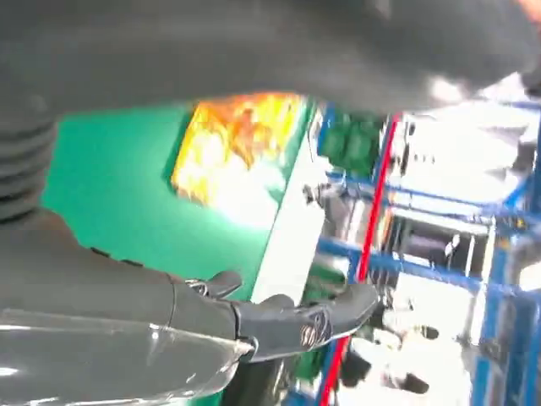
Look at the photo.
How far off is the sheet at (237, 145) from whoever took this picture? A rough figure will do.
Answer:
It's 616 mm away.
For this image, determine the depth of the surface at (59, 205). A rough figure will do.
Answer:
Close to 365 mm.
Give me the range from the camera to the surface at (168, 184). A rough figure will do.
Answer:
Depth: 500 mm.
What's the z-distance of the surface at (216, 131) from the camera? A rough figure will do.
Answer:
Depth: 563 mm.
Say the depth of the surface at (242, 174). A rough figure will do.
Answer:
It's roughly 674 mm from the lens.
